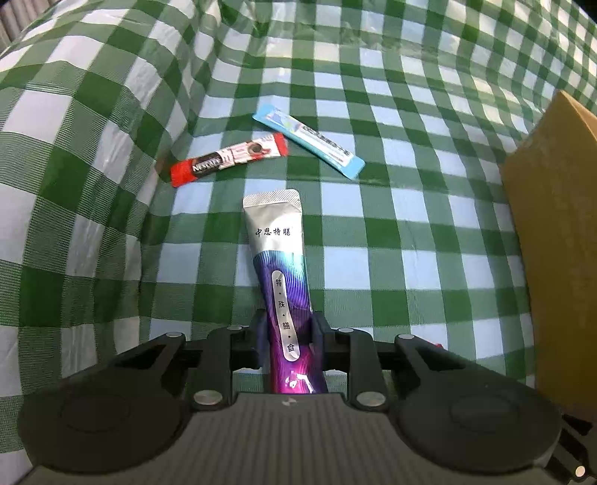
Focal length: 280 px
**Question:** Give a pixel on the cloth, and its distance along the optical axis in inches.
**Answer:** (x=373, y=231), 8.2in

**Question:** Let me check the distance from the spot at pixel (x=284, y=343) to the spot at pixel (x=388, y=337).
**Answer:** 3.0in

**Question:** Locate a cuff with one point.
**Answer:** I'd need a view that shows the cuff, and this one doesn't.

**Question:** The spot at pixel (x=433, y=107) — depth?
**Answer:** 10.9in

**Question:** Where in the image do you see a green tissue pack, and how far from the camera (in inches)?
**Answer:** I'd need a view that shows the green tissue pack, and this one doesn't.

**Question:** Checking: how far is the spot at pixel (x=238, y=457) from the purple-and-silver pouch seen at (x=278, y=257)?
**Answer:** 5.0in

